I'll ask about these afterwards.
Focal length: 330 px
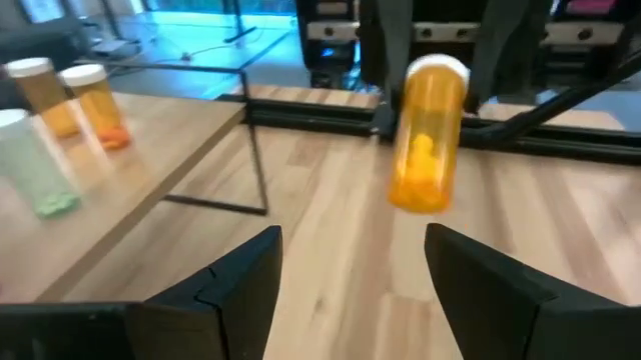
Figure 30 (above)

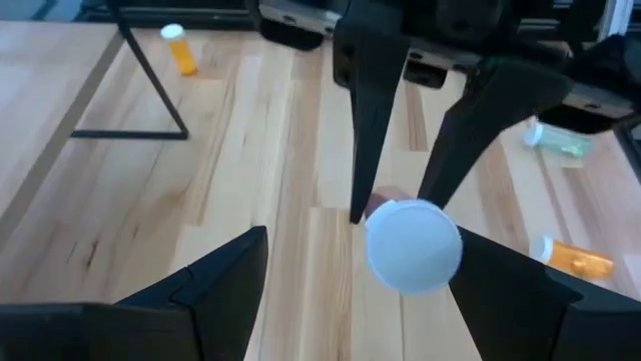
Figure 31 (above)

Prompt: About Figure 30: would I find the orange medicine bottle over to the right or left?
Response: right

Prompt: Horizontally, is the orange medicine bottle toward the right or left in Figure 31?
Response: left

